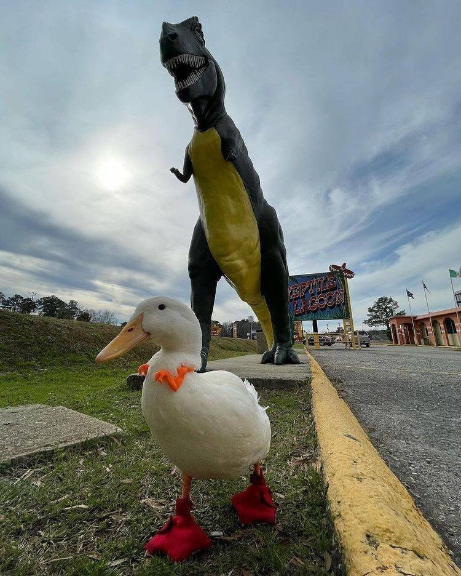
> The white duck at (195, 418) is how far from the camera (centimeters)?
Roughly 61.7 centimeters.
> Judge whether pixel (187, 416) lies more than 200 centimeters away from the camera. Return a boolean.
False
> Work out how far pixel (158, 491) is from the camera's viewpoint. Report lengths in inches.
Depth: 30.0 inches.
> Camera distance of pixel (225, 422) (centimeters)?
Pixel (225, 422) sits about 63.6 centimeters away.
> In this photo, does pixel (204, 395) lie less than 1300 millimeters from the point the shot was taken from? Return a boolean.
True
